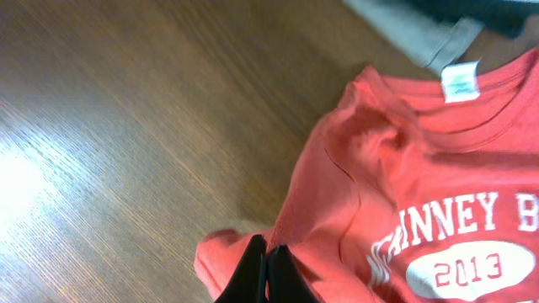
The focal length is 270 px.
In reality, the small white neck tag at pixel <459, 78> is 0.038 metres wide.
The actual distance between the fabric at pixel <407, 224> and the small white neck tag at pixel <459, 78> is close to 0.170 metres.
